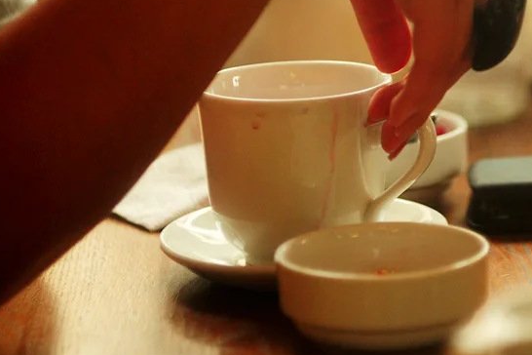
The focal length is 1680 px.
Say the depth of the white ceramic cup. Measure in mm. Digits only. 749
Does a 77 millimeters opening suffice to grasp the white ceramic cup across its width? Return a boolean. False
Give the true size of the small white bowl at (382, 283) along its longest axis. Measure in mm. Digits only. 82
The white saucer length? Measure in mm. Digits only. 130
